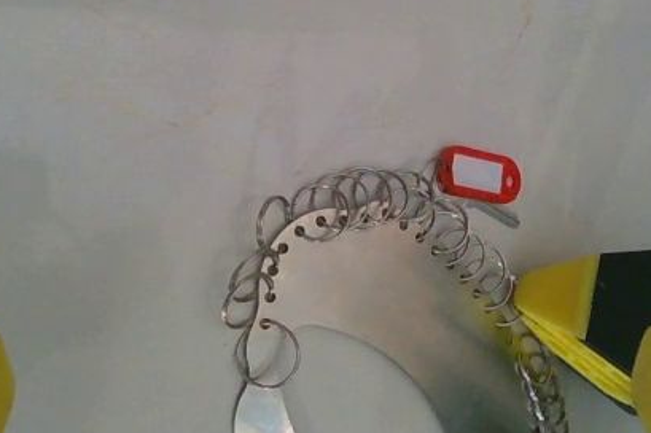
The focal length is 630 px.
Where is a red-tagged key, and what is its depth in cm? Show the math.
Position in the image: (471, 174)
Edges: (474, 198), (484, 151)
Apparent size = √((484 - 474)² + (198 - 151)²) = 48 px
Physical size ≈ 2.1 cm
Depth = focal length · physical size / apparent size = 630 · 2.1 / 48 = 27.6 cm
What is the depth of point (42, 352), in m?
0.198
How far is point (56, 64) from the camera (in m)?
0.207
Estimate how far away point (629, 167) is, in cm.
32.9
